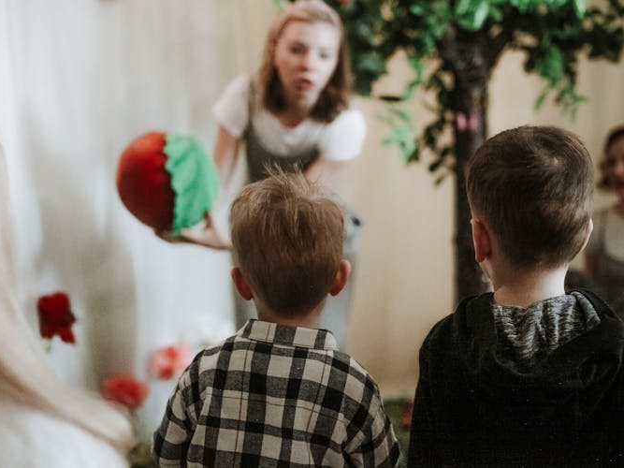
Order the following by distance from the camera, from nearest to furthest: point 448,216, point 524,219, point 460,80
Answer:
point 524,219 → point 460,80 → point 448,216

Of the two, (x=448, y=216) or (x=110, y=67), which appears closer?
(x=110, y=67)

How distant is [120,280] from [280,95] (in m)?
0.61

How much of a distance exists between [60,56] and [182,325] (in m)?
0.74

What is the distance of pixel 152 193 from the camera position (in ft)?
5.49

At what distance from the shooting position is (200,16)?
6.61ft

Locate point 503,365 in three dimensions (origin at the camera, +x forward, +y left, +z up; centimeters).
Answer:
(89, -21, -15)

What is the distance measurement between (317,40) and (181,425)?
3.32ft

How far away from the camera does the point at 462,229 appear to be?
1725 millimetres

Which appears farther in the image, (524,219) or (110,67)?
(110,67)

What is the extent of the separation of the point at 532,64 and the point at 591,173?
1.08m

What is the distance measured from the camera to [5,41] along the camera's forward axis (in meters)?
1.70

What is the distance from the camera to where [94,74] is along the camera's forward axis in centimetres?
188

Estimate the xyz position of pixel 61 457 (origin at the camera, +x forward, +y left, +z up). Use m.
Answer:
(1.07, 0.34, -0.30)

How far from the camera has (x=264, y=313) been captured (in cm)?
102

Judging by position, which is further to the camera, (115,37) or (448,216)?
(448,216)

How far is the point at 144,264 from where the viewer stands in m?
2.02

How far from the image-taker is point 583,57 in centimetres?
255

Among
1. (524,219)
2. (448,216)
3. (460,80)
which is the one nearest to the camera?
(524,219)

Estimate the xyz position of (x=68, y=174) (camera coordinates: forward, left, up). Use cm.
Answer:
(187, 57, 14)

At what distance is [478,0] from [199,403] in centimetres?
109

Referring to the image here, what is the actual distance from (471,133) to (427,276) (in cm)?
95

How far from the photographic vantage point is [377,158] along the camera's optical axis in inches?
102
